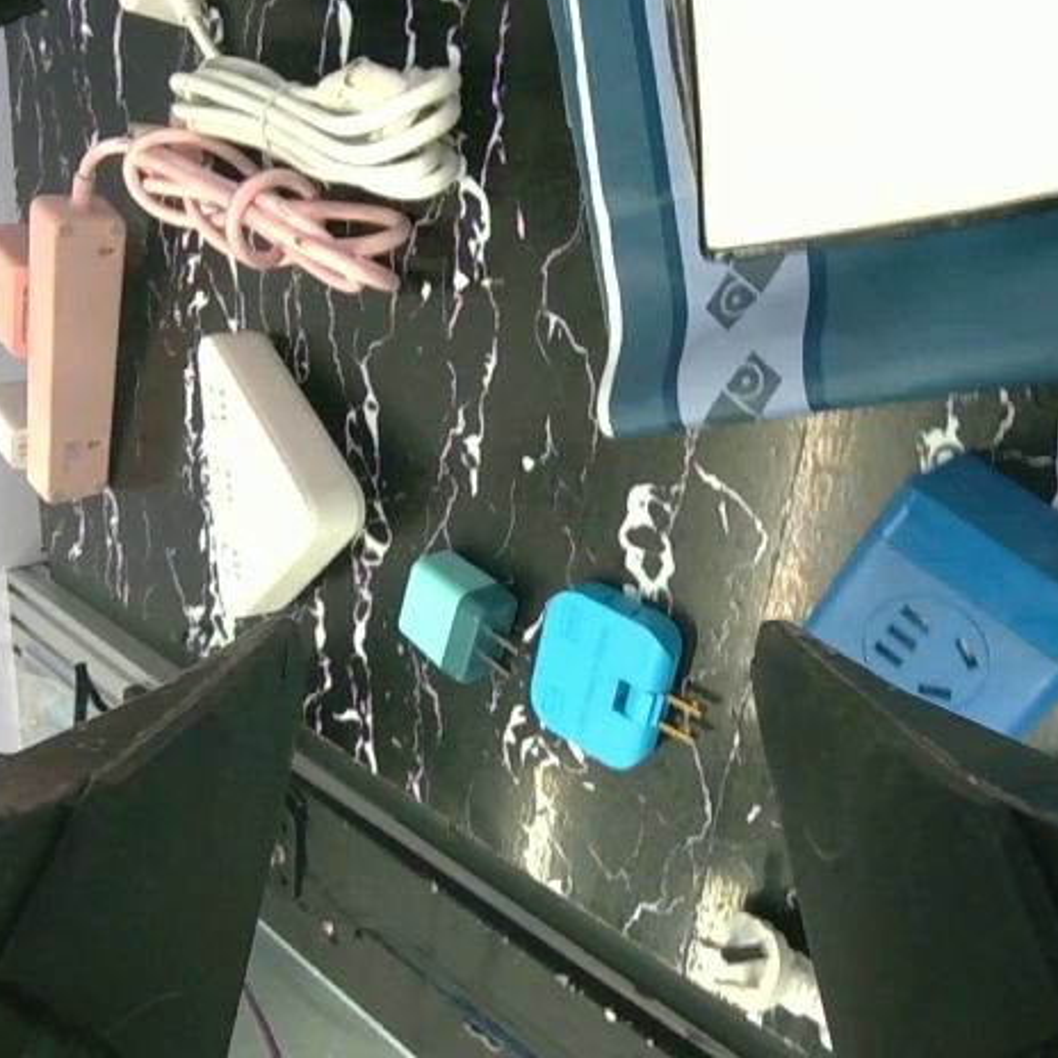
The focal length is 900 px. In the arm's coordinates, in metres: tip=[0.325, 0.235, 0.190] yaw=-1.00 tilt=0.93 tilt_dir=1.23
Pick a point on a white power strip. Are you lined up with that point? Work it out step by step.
White power strip: pixel (283, 498)
Where the gripper would land, going straight down: (885, 501)
Error right in the picture ≈ -0.252 m
Error up in the picture ≈ -0.017 m
Picture right, in the arm's axes = (cos(yaw), sin(yaw)) = (cos(-1.00), sin(-1.00)) = (0.540, -0.841)
Picture up, in the arm's axes = (-sin(yaw), cos(yaw)) = (0.841, 0.540)
Move = error right · picture right + error up · picture up = -0.252 · (0.540, -0.841) + (-0.017) · (0.841, 0.540) = (-0.150, 0.203) m
New position = tip + move = (0.325, 0.235) + (-0.150, 0.203) = (0.175, 0.438) m
Distance to move = √((-0.150)² + 0.203²) = 0.252 m
Lined up (within 0.02 m)? 0.252 ≥ 0.02, so no
